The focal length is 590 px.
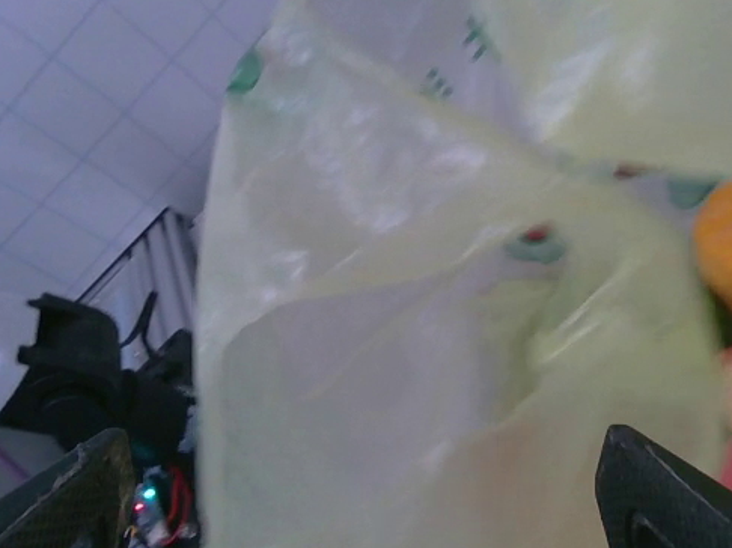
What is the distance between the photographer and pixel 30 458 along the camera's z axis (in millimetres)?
612

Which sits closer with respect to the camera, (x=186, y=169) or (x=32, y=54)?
(x=32, y=54)

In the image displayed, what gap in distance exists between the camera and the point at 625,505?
0.086 m

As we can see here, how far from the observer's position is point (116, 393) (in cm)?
39.4

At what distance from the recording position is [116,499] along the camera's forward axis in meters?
0.090

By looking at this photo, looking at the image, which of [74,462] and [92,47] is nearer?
[74,462]

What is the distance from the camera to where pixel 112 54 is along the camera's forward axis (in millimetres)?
583

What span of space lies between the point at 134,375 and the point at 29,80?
34.6 cm

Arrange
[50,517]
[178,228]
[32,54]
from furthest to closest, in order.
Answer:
[178,228] > [32,54] > [50,517]

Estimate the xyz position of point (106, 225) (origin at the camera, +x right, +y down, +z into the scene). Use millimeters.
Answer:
(-307, -58, 685)

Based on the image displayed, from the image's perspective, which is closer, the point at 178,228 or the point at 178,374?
the point at 178,374

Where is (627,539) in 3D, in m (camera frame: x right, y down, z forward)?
(0.037, 0.038, 0.087)

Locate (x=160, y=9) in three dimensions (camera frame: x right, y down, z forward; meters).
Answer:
(-0.208, -0.268, 0.576)

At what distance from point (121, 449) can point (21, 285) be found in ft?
2.301

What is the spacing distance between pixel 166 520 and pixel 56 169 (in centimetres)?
40.9

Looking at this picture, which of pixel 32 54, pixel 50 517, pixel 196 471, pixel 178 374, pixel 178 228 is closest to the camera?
pixel 50 517

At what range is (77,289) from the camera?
28.30 inches

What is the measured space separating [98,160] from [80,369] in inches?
13.48

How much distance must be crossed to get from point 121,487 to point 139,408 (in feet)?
1.167

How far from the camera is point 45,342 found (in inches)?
14.87

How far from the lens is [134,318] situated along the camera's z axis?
0.617 metres

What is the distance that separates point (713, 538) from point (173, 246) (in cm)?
63.2

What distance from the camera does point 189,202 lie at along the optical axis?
2.324 feet
